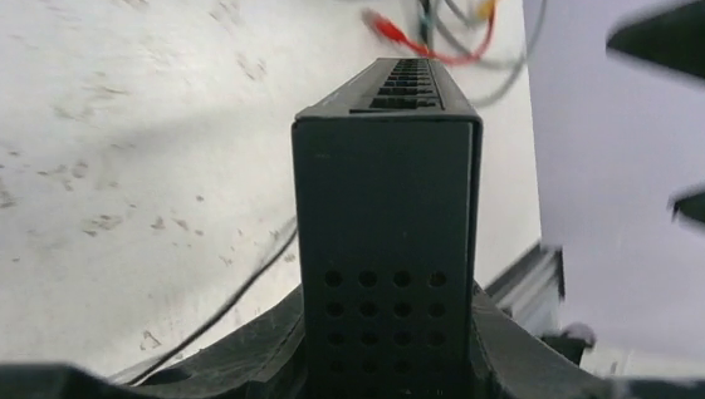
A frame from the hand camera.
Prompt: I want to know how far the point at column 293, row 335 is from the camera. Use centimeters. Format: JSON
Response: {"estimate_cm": 9.3}

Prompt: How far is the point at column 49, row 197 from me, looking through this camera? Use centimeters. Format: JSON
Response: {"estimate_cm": 30.6}

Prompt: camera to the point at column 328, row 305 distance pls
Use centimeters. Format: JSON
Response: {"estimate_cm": 8.2}

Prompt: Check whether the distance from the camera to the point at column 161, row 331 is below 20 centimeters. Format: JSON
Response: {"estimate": false}

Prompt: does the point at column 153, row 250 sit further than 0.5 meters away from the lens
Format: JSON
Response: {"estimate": false}

